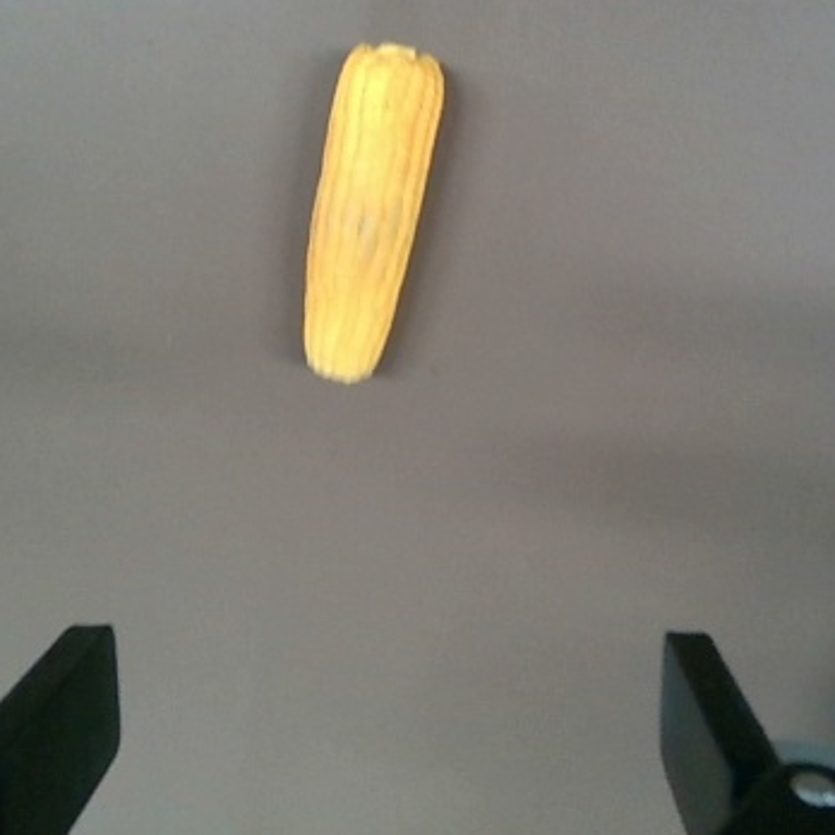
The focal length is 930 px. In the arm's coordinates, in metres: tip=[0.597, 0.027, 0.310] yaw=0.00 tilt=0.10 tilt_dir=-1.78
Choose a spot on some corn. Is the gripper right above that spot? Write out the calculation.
Corn: pixel (387, 109)
Spot straight below the gripper: (444, 300)
Gap right in the image ≈ -0.023 m
Gap up in the image ≈ 0.094 m
Image right, in the arm's axes = (cos(yaw), sin(yaw)) = (cos(0.00), sin(0.00)) = (1.000, 0.000)
Image up, in the arm's axes = (-sin(yaw), cos(yaw)) = (0.000, 1.000)
Move = gap right × image right + gap up × image up = -0.023 × (1.000, 0.000) + 0.094 × (0.000, 1.000) = (-0.023, 0.094) m
Target = tip + move = (0.597, 0.027) + (-0.023, 0.094) = (0.574, 0.121) m
Length of the move = √((-0.023)² + 0.094²) = 0.097 m
Lined up (within 0.02 m)? 0.097 ≥ 0.02, so no
